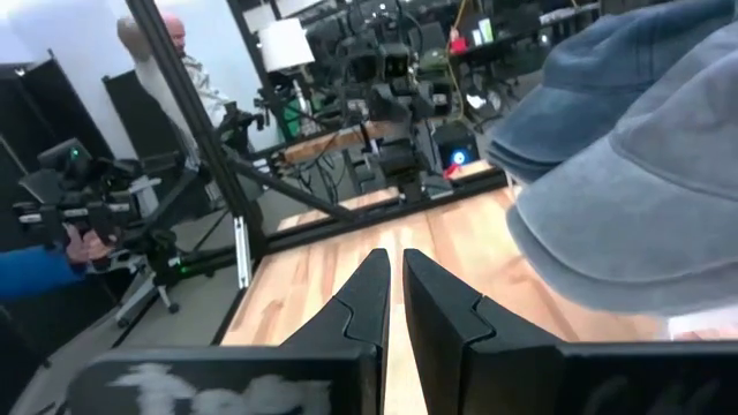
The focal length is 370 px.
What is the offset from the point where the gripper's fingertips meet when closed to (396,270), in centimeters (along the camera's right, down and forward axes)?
(3.8, 8.8, 51.7)

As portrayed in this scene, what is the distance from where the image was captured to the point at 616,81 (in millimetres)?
306

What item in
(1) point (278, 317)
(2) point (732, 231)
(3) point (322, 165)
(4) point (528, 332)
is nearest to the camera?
(4) point (528, 332)

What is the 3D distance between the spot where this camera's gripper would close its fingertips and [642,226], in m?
0.178

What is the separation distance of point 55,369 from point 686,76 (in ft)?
10.535

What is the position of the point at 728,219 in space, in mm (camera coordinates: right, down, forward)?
(187, 7, 191)

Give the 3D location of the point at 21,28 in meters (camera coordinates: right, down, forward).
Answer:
(-2.949, -1.524, 3.166)

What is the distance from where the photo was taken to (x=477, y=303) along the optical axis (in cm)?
7.2

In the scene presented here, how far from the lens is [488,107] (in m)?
3.494

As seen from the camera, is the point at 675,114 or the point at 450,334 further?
the point at 675,114

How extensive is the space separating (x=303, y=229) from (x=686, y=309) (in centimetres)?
73.0

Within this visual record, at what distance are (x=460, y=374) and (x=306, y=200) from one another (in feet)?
2.476

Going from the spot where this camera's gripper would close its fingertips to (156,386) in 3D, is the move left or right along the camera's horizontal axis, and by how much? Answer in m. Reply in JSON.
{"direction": "left", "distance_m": 0.029}

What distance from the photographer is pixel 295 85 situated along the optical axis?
6.436 ft

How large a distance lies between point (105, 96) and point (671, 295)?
178.87 inches

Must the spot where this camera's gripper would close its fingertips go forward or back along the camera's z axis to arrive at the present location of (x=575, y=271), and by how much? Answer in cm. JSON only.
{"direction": "forward", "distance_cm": 11.9}

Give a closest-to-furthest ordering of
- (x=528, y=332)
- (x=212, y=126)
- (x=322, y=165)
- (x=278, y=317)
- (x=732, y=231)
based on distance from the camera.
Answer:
(x=528, y=332)
(x=732, y=231)
(x=278, y=317)
(x=212, y=126)
(x=322, y=165)

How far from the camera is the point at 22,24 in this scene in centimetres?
317.1

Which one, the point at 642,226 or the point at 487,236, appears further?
the point at 487,236

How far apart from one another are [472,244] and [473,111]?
10.269 feet

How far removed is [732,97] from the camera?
188 millimetres

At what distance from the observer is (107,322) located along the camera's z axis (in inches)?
103.84

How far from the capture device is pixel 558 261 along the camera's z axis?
237mm

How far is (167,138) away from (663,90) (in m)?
4.102

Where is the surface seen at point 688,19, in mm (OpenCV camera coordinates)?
(237, -138, 272)

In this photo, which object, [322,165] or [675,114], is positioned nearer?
[675,114]

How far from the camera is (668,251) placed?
0.203 meters
